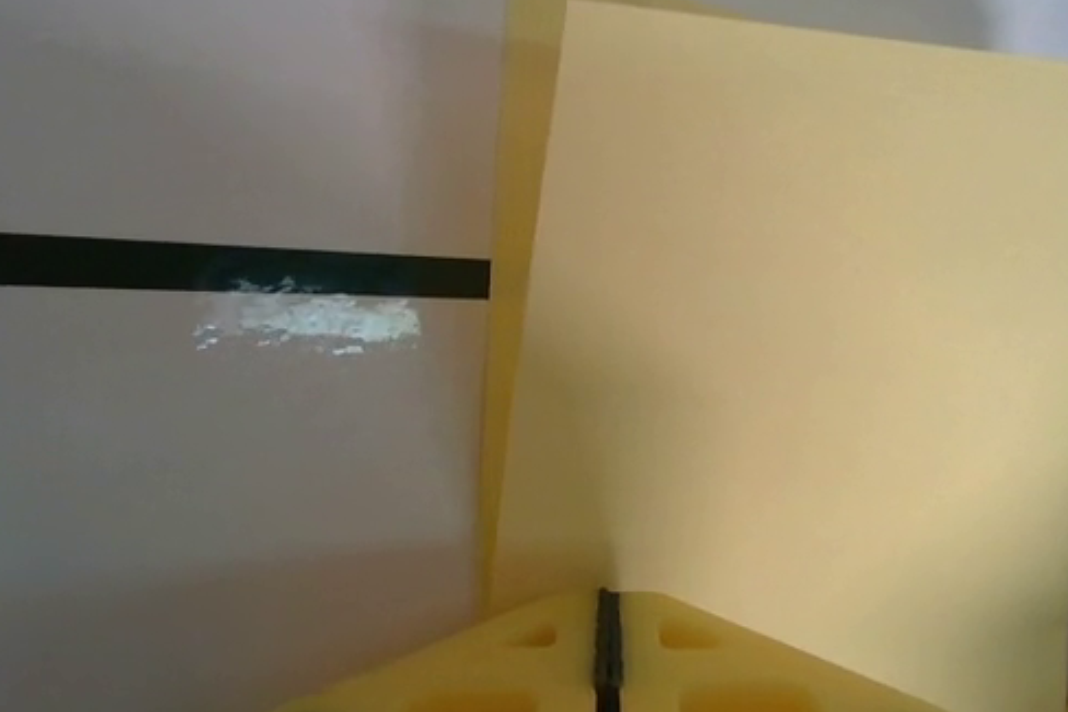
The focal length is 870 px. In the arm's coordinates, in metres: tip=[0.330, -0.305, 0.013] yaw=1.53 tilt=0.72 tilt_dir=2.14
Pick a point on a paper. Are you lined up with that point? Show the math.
Paper: at (828, 279)
Spot straight below the gripper: (585, 616)
Gap right in the image ≈ 0.023 m
Gap up in the image ≈ 0.038 m
Image right, in the arm's axes = (cos(yaw), sin(yaw)) = (cos(1.53), sin(1.53)) = (0.041, 0.999)
Image up, in the arm's axes = (-sin(yaw), cos(yaw)) = (-0.999, 0.041)
Move = gap right * image right + gap up * image up = 0.023 * (0.041, 0.999) + 0.038 * (-0.999, 0.041) = (-0.037, 0.025) m
Goal = tip + move = (0.330, -0.305) + (-0.037, 0.025) = (0.293, -0.280) m
Length of the move = sqrt((-0.037)^2 + 0.025^2) = 0.045 m
Lined up (within 0.02 m)? 0.045 >= 0.02, so no
